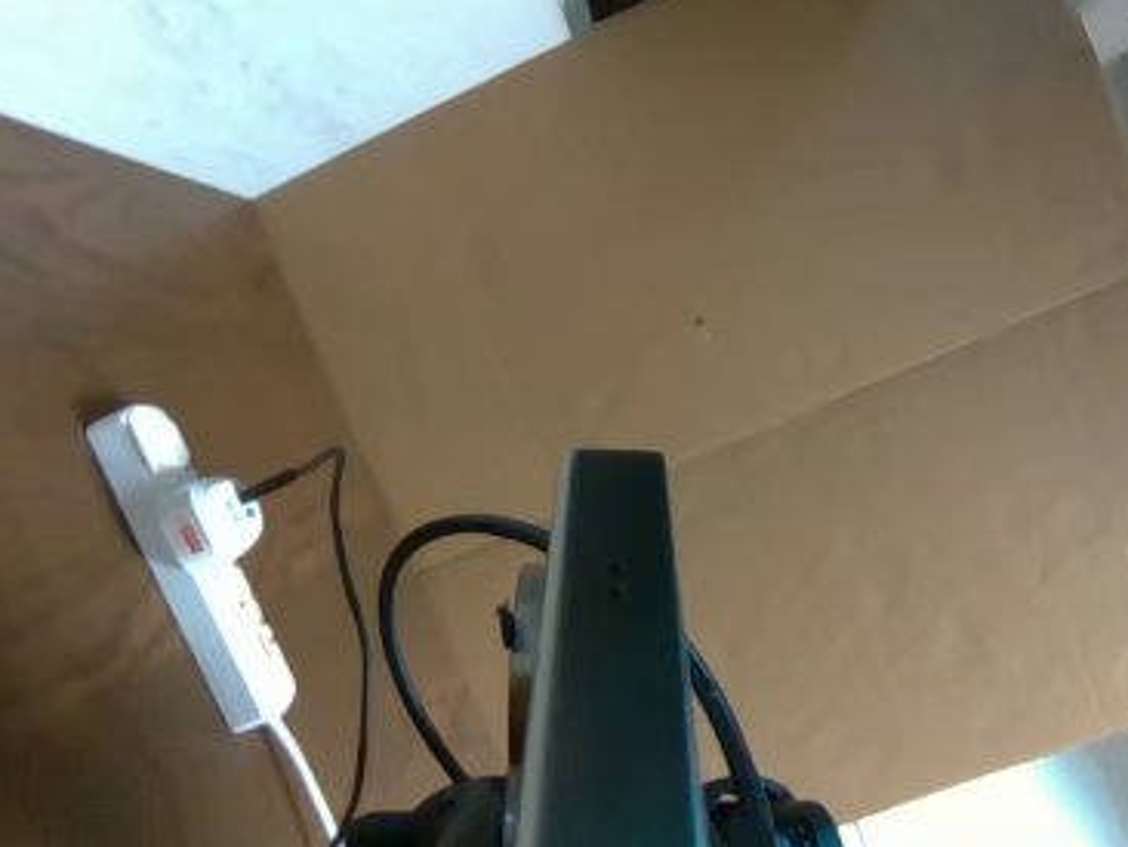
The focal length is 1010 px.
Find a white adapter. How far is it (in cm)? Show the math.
Position in the image: (195, 528)
Opposite edges: (136, 405), (288, 704)
Apparent size = √((288 − 136)² + (704 − 405)²) = 335 px
Real size ≈ 20.5 cm
Distance = focal length × real size ÷ apparent size = 1010 × 20.5 ÷ 335 = 61.8 cm
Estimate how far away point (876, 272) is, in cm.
91.8
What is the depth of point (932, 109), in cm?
89.3
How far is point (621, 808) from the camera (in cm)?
7.4
